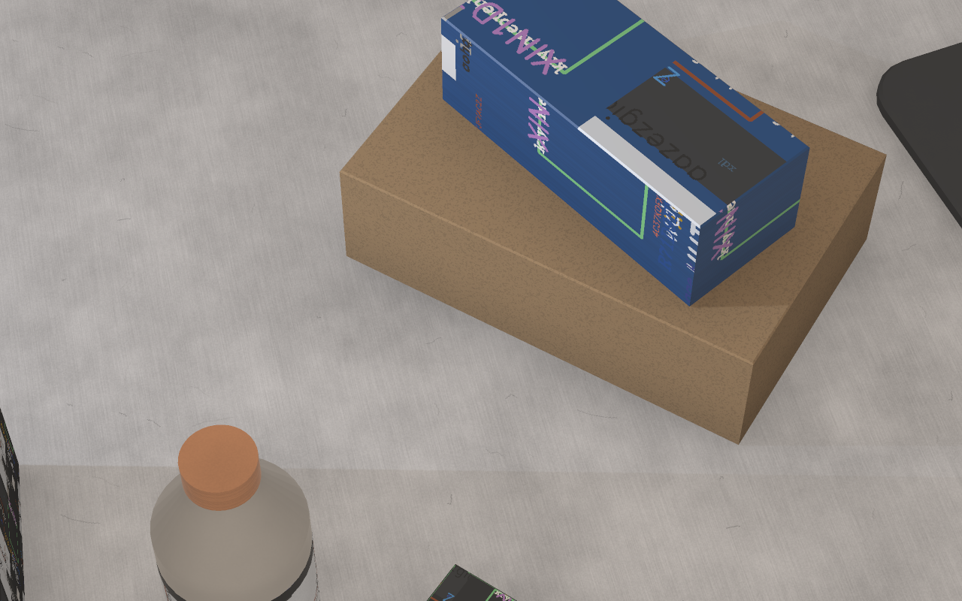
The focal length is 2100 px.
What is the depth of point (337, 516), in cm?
94.4
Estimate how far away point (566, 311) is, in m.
0.963
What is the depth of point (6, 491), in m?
0.905
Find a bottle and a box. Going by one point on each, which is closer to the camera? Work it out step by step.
Bottle: pixel (232, 525), depth: about 79.1 cm
Box: pixel (627, 133), depth: about 91.9 cm
Depths: 79.1 < 91.9
Closer: bottle
